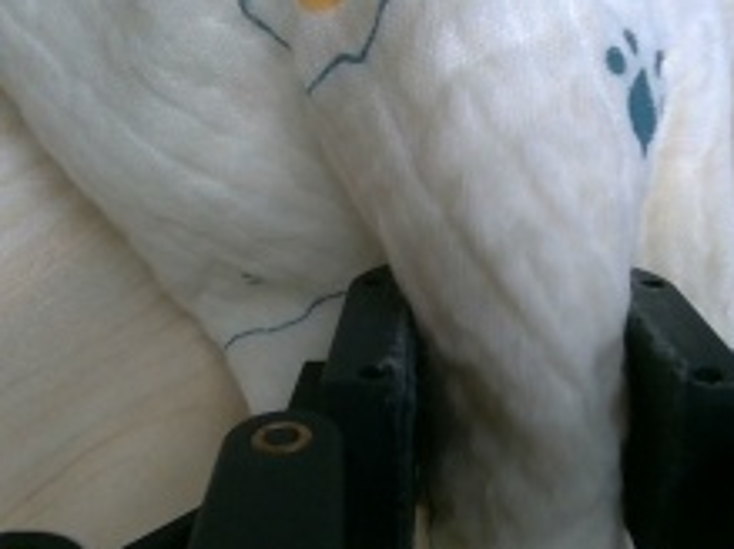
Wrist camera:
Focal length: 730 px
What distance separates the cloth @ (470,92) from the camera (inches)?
3 in
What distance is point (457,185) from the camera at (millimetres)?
86 mm
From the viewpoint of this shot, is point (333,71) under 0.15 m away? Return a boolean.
True
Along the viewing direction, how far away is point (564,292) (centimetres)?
8 cm
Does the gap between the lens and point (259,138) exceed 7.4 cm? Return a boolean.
True
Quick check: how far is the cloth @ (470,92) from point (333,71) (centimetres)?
2 cm
